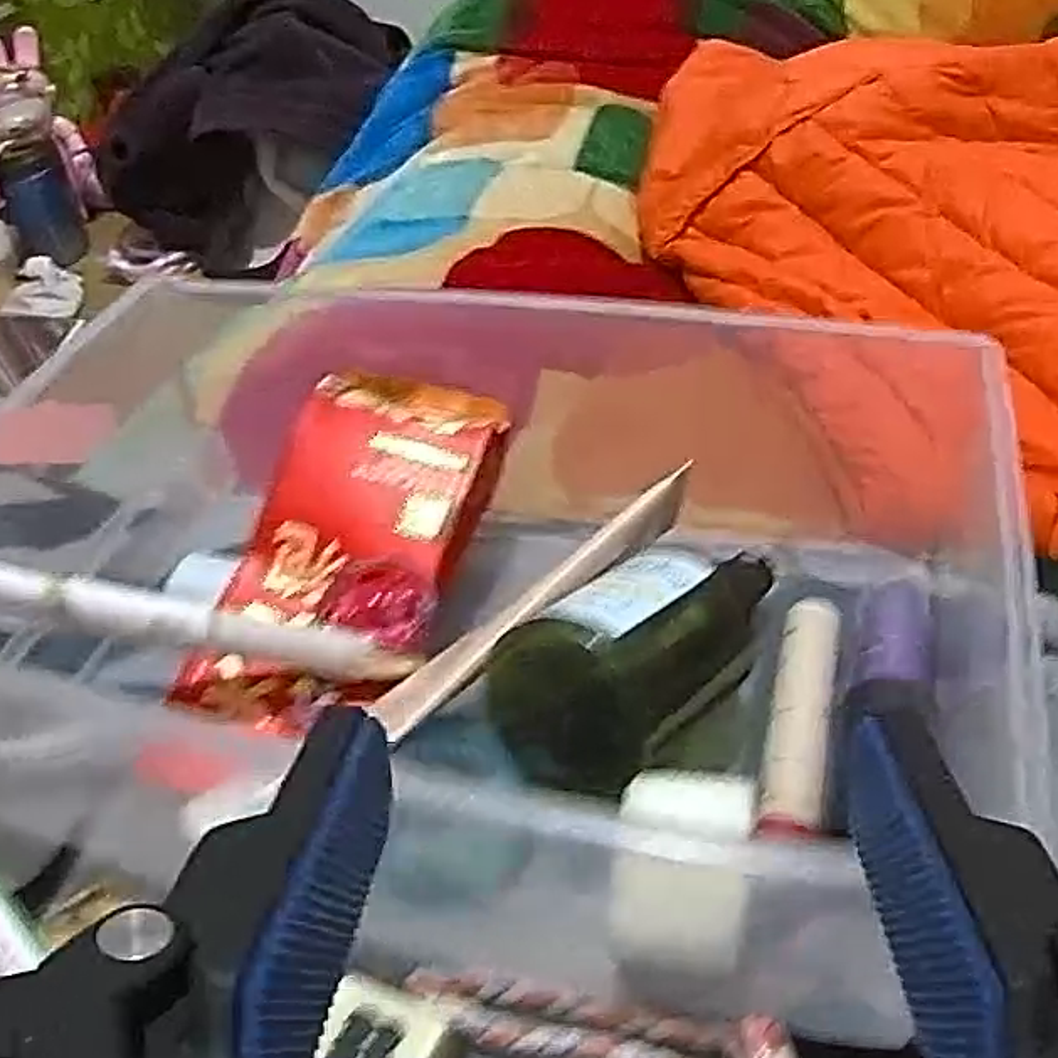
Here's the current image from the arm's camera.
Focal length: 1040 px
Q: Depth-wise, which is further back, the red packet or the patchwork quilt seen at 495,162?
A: That would be the patchwork quilt.
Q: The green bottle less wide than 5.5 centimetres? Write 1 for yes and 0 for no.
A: 1
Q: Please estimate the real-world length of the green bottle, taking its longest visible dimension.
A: around 7 centimetres
